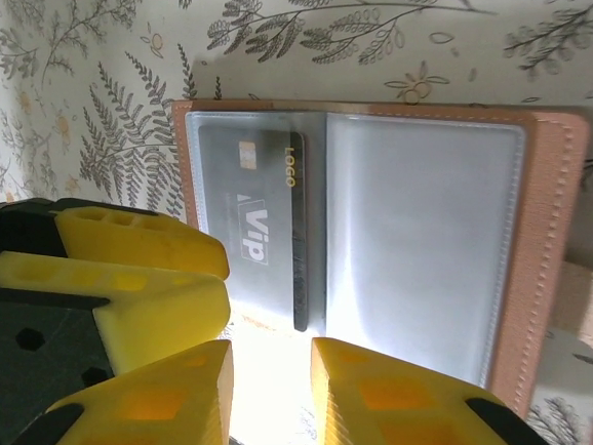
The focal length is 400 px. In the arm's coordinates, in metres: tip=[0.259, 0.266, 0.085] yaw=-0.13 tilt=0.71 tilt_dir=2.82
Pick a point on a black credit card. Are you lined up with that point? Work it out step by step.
Black credit card: pixel (254, 196)
Spot straight below the gripper: (383, 266)
Offset right in the picture ≈ -0.056 m
Offset up in the picture ≈ 0.016 m
Picture right, in the arm's axes = (cos(yaw), sin(yaw)) = (cos(-0.13), sin(-0.13)) = (0.992, -0.130)
Picture up, in the arm's axes = (-sin(yaw), cos(yaw)) = (0.130, 0.992)
Move = offset right · picture right + offset up · picture up = -0.056 · (0.992, -0.130) + 0.016 · (0.130, 0.992) = (-0.053, 0.023) m
Target = tip + move = (0.259, 0.266) + (-0.053, 0.023) = (0.206, 0.289) m
Distance to move = √((-0.053)² + 0.023²) = 0.058 m
Lined up (within 0.02 m)? 0.058 ≥ 0.02, so no
